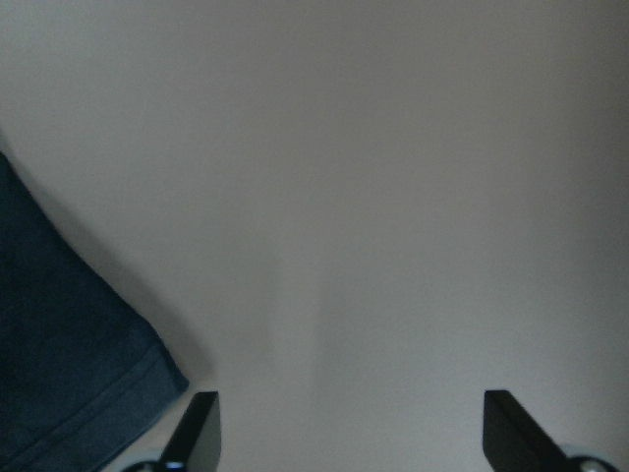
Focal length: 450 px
> Which of these is closer to the viewer: the spot at (243, 63) or the spot at (376, 331)?
The spot at (376, 331)
> What's the depth of the spot at (490, 177) in this frame?
255 mm
> How distant is the spot at (243, 63) from the spot at (490, 177)?
153 mm
> Depth order question: does the spot at (51, 202) come after the spot at (531, 173) going away from the camera? (Y/N)
N
> Could you estimate how far the spot at (472, 242) is from the camera?
240 mm
